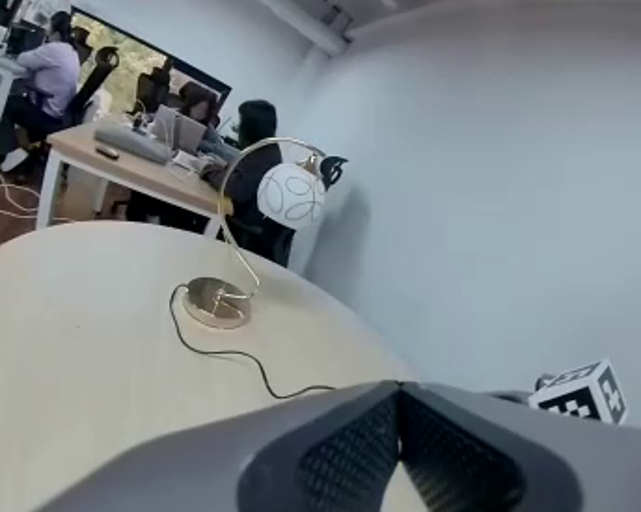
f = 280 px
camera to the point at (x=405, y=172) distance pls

From the lens, the point at (x=405, y=172) is about 1.40 m away.

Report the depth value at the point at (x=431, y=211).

The z-distance from the camera to the point at (x=431, y=211) is 1.19 m.

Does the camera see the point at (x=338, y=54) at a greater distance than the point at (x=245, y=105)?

Yep

